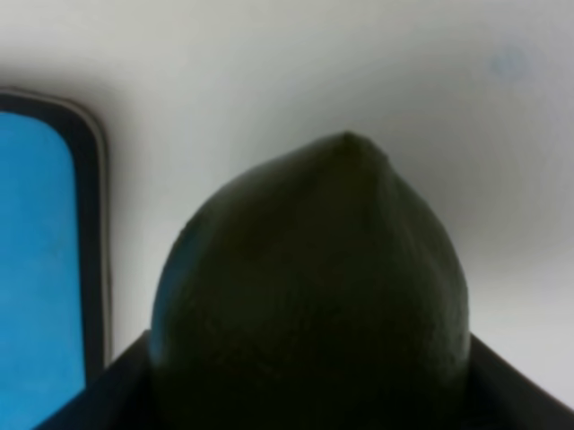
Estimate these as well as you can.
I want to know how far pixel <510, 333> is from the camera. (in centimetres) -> Approximately 15.8 centimetres.
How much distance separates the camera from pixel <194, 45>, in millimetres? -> Looks like 132 millimetres.
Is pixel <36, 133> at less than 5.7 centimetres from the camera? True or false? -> False.
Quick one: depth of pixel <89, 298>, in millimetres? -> Pixel <89, 298> sits about 150 millimetres away.
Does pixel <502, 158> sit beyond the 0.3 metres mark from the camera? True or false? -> False.
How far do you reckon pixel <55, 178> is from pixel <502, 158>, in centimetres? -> roughly 11.1 centimetres
